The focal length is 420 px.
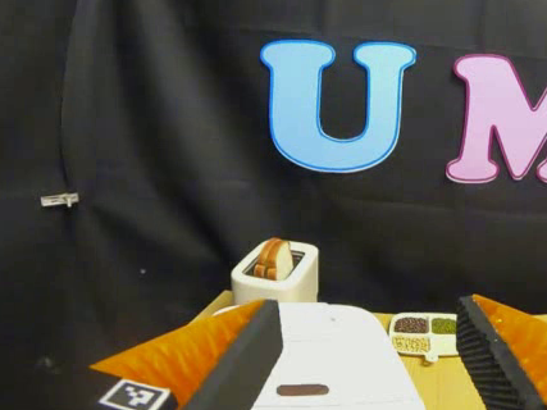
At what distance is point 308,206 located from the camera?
893 mm

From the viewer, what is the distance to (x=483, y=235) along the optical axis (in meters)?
0.802

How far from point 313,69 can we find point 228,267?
56.6 cm

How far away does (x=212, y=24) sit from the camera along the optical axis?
2.721 feet

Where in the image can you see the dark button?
[302, 388]

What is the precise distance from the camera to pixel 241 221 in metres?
0.935

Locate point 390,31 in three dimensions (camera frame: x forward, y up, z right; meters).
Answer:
(0.741, 0.403, 0.232)

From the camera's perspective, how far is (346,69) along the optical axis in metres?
0.783

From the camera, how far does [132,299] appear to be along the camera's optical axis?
3.450ft

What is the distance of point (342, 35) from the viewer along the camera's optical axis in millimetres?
769

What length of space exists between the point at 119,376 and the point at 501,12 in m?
0.901

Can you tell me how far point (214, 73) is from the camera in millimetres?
868

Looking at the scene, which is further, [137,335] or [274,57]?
[137,335]

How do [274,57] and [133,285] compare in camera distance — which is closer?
[274,57]

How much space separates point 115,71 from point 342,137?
58.1cm

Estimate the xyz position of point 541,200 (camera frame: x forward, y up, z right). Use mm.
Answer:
(749, -15, 569)

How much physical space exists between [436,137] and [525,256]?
1.249 feet

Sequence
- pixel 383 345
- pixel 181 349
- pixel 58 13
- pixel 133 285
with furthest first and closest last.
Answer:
pixel 133 285 → pixel 58 13 → pixel 383 345 → pixel 181 349
